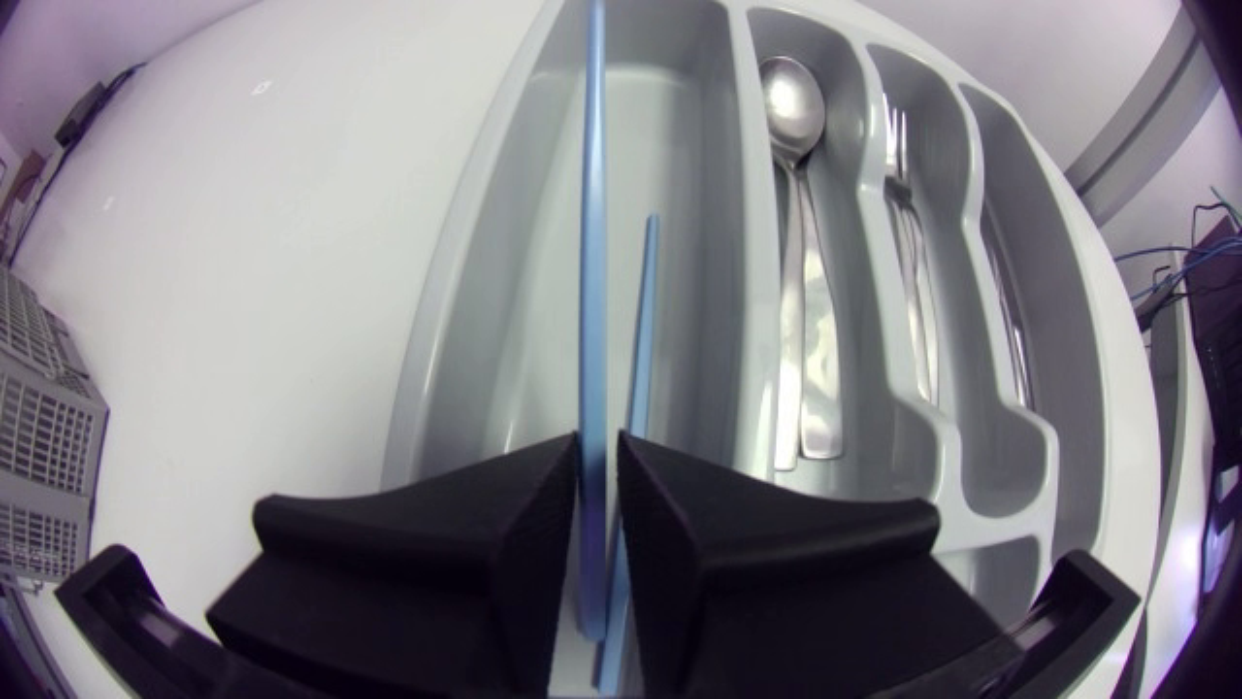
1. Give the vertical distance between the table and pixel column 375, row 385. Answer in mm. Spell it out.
Zero millimetres
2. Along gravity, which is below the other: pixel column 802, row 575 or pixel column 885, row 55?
Pixel column 885, row 55
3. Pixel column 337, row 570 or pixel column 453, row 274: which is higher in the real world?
Pixel column 337, row 570
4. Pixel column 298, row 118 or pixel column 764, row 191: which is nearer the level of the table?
Pixel column 298, row 118
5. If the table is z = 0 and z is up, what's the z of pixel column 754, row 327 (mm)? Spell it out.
Fifty millimetres
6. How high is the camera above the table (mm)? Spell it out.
One hundred forty-eight millimetres
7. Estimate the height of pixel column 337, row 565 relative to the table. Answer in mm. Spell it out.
One hundred one millimetres
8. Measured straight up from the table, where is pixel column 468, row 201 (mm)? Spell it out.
Fifty-three millimetres
